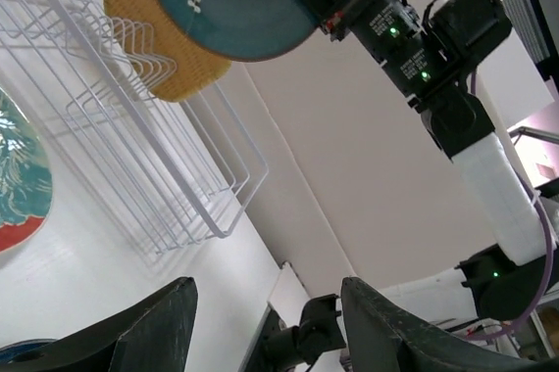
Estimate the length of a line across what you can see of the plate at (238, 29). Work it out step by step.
True size: about 14.4 cm
Edges: (181, 30), (314, 30)
Size in the image = 314 - 181 = 133 px
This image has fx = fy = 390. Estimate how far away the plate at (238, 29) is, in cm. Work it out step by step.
Depth = focal length * true size / size in the image = 390 * 14.4 / 133 = 42.2 cm
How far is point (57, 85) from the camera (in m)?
0.489
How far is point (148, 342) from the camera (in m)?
0.095
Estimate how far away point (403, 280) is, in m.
0.888
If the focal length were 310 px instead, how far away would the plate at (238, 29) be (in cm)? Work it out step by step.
Depth = focal length * true size / size in the image = 310 * 14.4 / 133 = 33.6 cm
